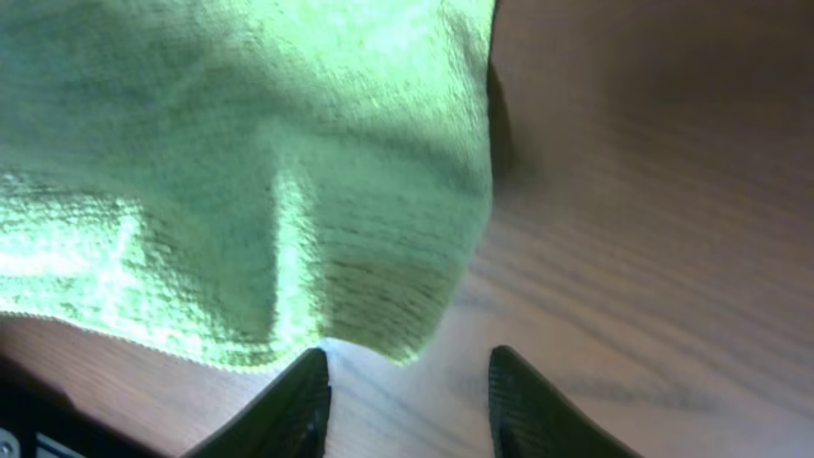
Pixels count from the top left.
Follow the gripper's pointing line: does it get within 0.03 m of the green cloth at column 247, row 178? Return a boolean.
false
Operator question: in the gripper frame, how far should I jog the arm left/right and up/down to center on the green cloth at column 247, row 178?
Left 0.060 m / up 0.023 m.
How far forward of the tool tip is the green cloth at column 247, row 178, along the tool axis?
Approx. 0.078 m.
